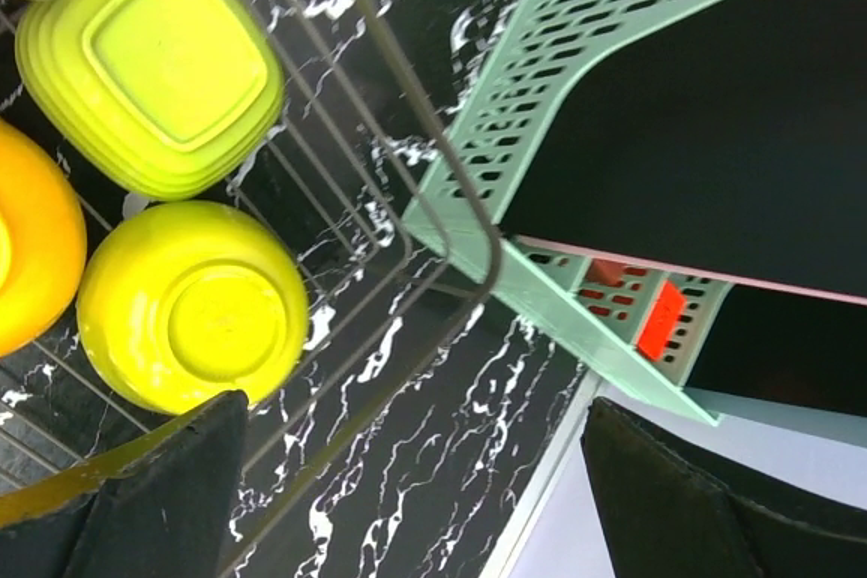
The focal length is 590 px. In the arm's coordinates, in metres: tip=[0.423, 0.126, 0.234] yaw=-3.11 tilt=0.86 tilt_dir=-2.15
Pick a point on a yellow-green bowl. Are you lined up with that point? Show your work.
Yellow-green bowl: pixel (192, 299)
Spot straight below the gripper: (235, 322)
Offset right in the picture ≈ -0.018 m
Offset up in the picture ≈ 0.013 m
Picture right, in the arm's axes = (cos(yaw), sin(yaw)) = (cos(-3.11), sin(-3.11)) = (-1.000, -0.032)
Picture up, in the arm's axes = (-sin(yaw), cos(yaw)) = (0.032, -1.000)
Move = offset right × picture right + offset up × picture up = -0.018 × (-1.000, -0.032) + 0.013 × (0.032, -1.000) = (0.018, -0.012) m
New position = tip + move = (0.423, 0.126) + (0.018, -0.012) = (0.441, 0.114) m
Length of the move = √(0.018² + (-0.012)²) = 0.022 m
Lined up (within 0.02 m)? 0.022 ≥ 0.02, so no
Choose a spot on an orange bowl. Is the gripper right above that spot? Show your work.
Orange bowl: pixel (9, 242)
Spot straight below the gripper: (235, 322)
Offset right in the picture ≈ -0.082 m
Offset up in the picture ≈ 0.040 m
Picture right, in the arm's axes = (cos(yaw), sin(yaw)) = (cos(-3.11), sin(-3.11)) = (-1.000, -0.032)
Picture up, in the arm's axes = (-sin(yaw), cos(yaw)) = (0.032, -1.000)
Move = offset right × picture right + offset up × picture up = -0.082 × (-1.000, -0.032) + 0.040 × (0.032, -1.000) = (0.083, -0.037) m
New position = tip + move = (0.423, 0.126) + (0.083, -0.037) = (0.506, 0.089) m
Length of the move = √(0.083² + (-0.037)²) = 0.091 m
Lined up (within 0.02 m)? 0.091 ≥ 0.02, so no
